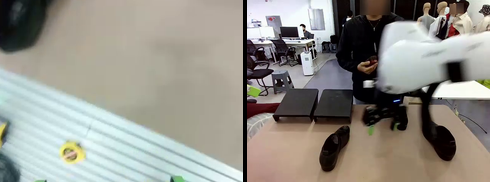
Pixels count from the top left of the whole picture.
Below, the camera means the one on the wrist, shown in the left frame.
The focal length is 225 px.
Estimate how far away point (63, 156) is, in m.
0.568
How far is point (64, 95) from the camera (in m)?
0.537
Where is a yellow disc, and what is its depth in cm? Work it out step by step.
Pixel: (71, 152)
Edges: (63, 144), (80, 161)
Apparent span = sqrt((80 - 63)**2 + (161 - 144)**2) = 24 px
True span ~ 6.1 cm
Depth = focal length * true span / apparent span = 225 * 6.1 / 24 = 57.2 cm
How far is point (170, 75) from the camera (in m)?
0.345
